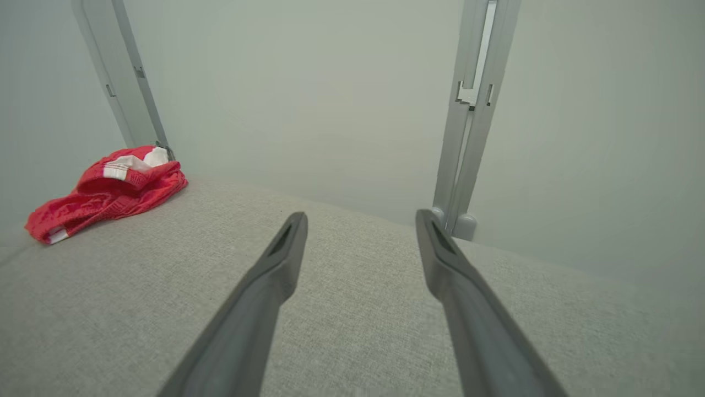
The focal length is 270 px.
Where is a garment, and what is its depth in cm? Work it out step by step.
Location: (107, 191)
Edges: (91, 166), (112, 219)
Span in pixels = √((112 − 91)² + (219 − 166)²) = 57 px
True span ≈ 7.0 cm
Depth = focal length × true span ÷ span in pixels = 270 × 7.0 ÷ 57 = 33.2 cm
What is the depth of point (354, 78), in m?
0.562
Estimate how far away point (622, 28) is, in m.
0.354
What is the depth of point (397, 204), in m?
0.652
